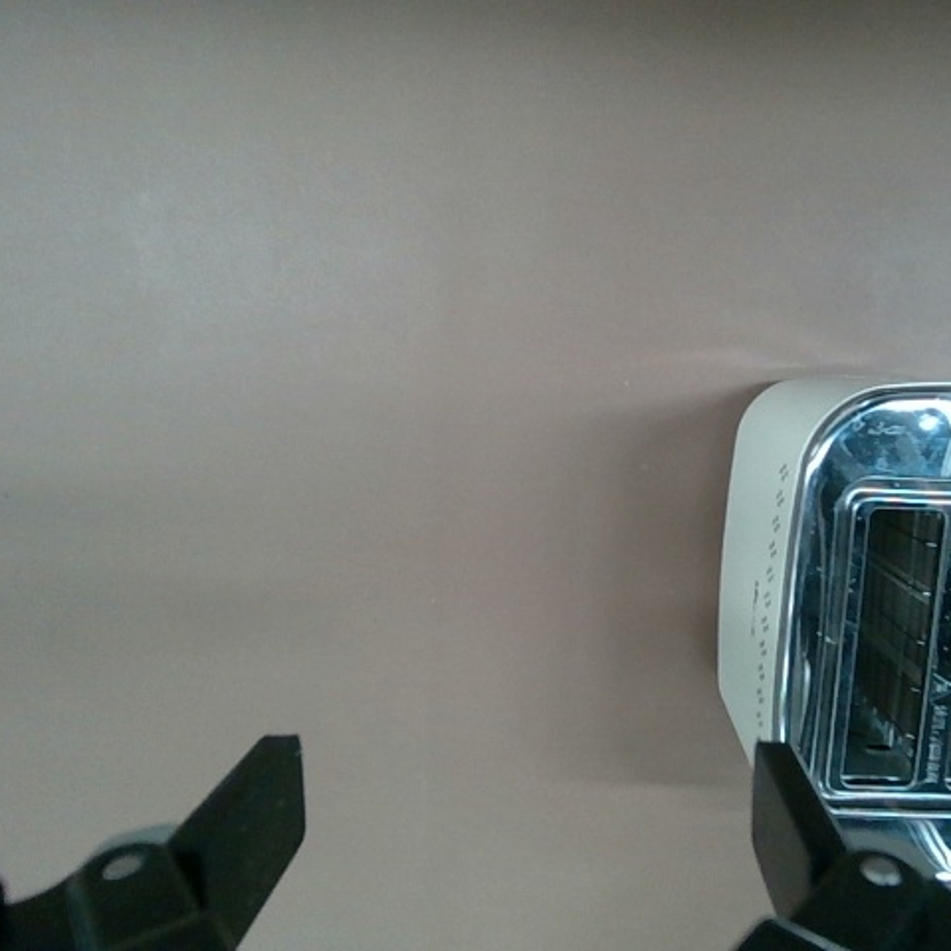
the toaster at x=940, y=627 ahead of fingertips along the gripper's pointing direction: 18.9 cm
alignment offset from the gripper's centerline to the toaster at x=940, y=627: 17.8 cm to the right, 3.2 cm down
